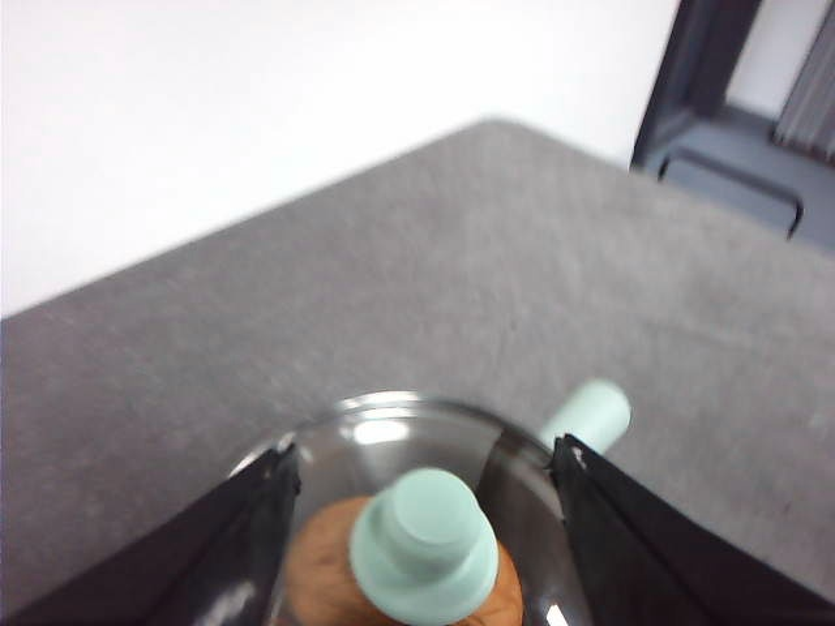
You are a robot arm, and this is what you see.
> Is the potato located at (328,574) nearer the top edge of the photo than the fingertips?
No.
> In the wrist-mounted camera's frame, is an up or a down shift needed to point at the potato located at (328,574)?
Down, toward the potato located at (328,574).
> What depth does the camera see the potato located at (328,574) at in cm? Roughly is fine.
Around 22 cm.
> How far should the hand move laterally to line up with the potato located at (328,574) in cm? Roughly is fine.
4 cm left, approximately.
